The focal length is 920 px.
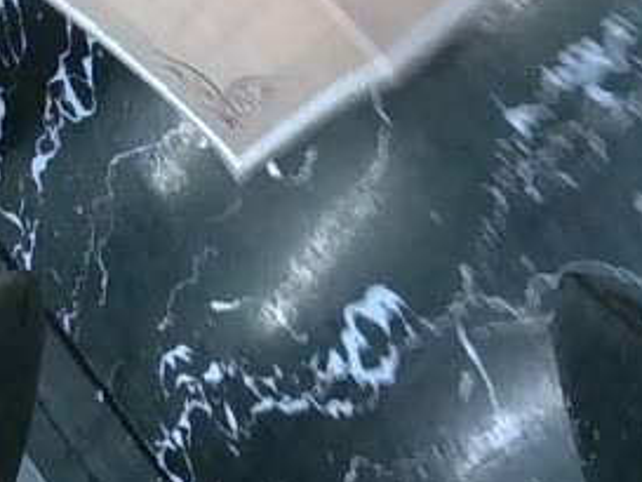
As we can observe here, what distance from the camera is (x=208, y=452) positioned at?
40.5cm

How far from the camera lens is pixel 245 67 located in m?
0.276

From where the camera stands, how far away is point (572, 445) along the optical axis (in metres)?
0.262

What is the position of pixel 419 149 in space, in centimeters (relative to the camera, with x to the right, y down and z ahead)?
(2.7, -2.6, 25.5)

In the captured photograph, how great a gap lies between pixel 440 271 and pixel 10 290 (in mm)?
156

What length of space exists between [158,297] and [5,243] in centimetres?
12.4

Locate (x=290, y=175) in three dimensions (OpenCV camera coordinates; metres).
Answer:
(-0.010, -0.021, 0.296)

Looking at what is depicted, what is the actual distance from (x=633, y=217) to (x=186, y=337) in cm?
21.0

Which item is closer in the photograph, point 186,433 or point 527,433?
point 527,433

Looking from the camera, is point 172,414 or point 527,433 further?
point 172,414

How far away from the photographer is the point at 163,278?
0.374m

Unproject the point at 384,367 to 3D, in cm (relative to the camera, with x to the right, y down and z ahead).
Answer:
(2.0, 4.1, 30.3)

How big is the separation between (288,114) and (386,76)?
40 millimetres

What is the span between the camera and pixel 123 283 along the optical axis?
399 millimetres

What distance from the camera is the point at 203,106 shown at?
0.295 meters

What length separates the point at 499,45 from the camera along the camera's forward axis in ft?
0.736

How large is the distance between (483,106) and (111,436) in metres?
0.300

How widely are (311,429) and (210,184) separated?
9.7cm

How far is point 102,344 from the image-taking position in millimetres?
434

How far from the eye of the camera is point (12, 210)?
0.445 m
